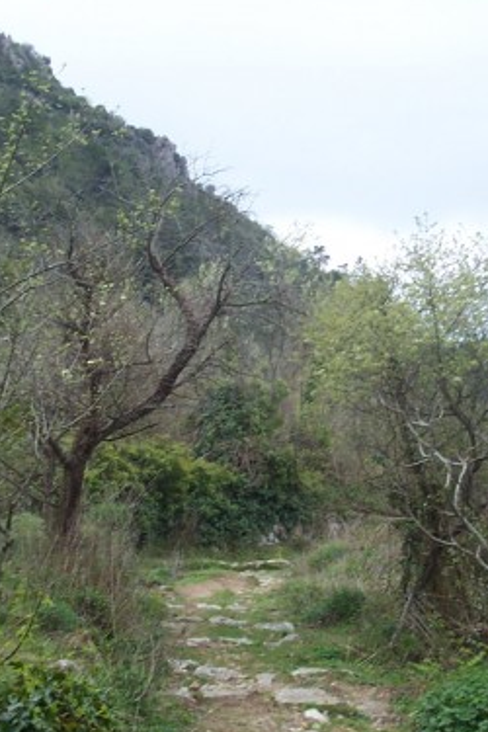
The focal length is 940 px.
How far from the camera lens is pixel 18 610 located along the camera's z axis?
24.3ft

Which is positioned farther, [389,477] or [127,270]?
[127,270]

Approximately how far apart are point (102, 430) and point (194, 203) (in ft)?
13.7

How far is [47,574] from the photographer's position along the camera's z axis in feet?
29.6

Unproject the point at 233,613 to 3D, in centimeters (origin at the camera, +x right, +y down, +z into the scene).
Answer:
(-14, 334, 1261)

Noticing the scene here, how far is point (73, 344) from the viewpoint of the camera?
1082cm

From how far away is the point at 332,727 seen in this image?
749 cm

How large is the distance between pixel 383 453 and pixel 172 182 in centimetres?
454

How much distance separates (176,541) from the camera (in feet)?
60.6

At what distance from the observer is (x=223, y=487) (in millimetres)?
19602

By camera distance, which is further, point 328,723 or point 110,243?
point 110,243

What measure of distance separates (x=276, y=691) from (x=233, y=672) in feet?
2.80

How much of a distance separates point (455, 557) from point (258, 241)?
11722 millimetres

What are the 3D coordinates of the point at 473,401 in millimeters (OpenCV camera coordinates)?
(2421, 371, 9872)

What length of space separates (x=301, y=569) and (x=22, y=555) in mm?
6053

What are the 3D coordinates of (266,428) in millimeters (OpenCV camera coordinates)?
(512, 1421, 21332)

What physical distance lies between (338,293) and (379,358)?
6.89 m

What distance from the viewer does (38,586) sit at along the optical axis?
829cm

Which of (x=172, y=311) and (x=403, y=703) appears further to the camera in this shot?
(x=172, y=311)

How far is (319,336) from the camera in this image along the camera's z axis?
53.8 ft

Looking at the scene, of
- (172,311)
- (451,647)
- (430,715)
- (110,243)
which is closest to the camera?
(430,715)

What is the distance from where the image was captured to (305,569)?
47.8 ft

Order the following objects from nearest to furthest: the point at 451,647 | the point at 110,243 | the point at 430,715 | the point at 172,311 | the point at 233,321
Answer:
the point at 430,715 < the point at 451,647 < the point at 110,243 < the point at 172,311 < the point at 233,321
